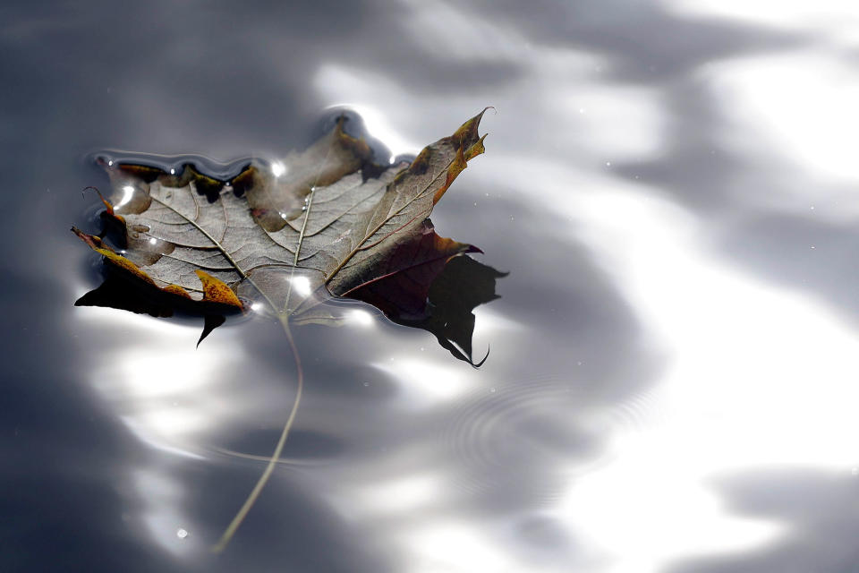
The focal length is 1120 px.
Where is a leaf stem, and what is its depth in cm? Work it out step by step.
Location: (276, 448)
Edges: (217, 552), (287, 316)
Apparent size = sqrt((287 - 217)^2 + (552 - 316)^2) = 246 px
Physical size: about 7.0 cm
Depth = focal length * physical size / apparent size = 1120 * 7.0 / 246 = 31.9 cm
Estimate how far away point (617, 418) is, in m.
0.346
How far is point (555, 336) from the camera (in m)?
0.363
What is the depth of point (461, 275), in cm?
37.2
